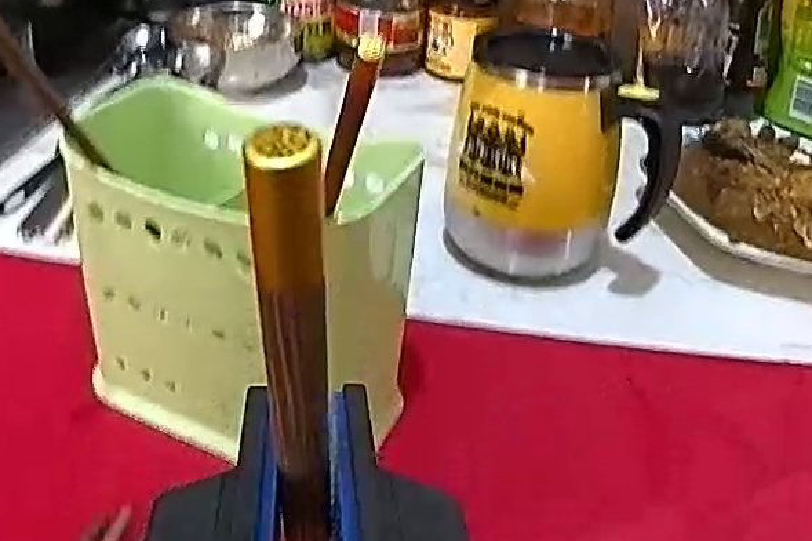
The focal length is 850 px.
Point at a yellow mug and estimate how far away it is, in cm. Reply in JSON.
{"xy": [532, 162], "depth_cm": 45.0}
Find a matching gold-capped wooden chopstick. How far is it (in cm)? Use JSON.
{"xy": [291, 315], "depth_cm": 8.7}
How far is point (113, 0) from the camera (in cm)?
88.9
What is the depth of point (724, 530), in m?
0.320
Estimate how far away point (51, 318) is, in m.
0.451
